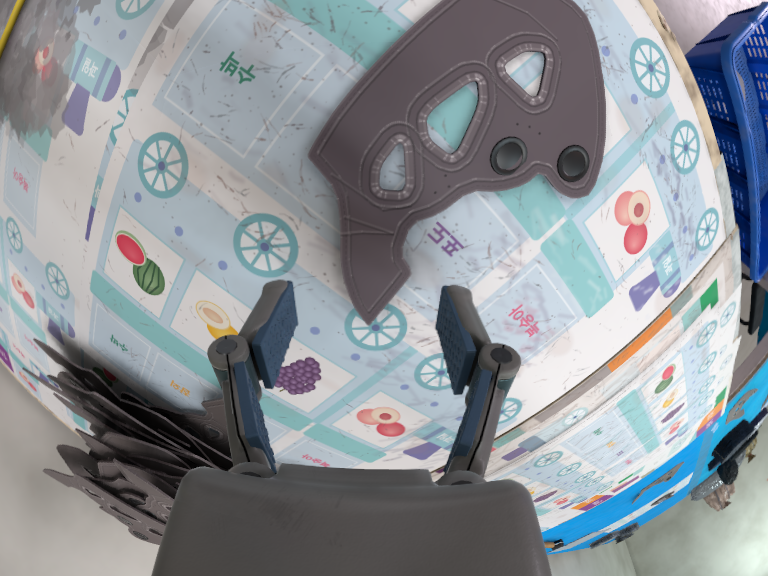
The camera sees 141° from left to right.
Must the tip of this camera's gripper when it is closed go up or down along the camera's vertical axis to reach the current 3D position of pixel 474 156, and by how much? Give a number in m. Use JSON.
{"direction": "up", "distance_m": 0.082}

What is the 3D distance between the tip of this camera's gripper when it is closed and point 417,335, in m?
0.085

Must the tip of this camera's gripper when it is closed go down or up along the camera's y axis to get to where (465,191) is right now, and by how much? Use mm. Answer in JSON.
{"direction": "up", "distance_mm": 65}

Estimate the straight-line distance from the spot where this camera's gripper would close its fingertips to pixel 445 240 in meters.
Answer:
0.072

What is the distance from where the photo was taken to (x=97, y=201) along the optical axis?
0.497 ft

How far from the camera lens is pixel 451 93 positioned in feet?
0.433

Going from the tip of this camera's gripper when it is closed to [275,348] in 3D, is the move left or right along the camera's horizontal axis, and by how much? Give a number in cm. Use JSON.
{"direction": "left", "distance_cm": 3.4}

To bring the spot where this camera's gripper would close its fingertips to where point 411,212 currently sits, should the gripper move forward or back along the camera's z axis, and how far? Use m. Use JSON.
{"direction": "forward", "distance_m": 0.029}

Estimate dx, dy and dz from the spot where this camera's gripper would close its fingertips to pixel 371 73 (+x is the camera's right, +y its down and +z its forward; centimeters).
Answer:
(0.2, -11.7, -0.9)

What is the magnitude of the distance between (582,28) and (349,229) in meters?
0.181

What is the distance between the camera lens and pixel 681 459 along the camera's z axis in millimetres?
536

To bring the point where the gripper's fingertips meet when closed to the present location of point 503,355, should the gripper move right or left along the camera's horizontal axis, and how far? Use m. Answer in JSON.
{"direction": "right", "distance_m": 0.048}

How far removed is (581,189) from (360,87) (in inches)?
5.28

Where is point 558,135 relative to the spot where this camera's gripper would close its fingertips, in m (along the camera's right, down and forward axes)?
(0.104, -0.097, 0.004)

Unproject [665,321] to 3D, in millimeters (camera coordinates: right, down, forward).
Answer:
(275, 33, 217)

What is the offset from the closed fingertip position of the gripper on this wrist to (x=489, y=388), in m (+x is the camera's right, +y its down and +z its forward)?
(0.040, 0.017, -0.048)

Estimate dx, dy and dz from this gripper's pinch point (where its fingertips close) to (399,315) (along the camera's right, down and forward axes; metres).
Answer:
(0.018, 0.005, 0.067)

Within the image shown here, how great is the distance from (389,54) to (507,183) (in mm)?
92

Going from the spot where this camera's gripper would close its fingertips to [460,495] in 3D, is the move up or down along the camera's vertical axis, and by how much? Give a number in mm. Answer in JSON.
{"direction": "down", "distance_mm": 25}

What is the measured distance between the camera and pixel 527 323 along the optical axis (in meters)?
0.209
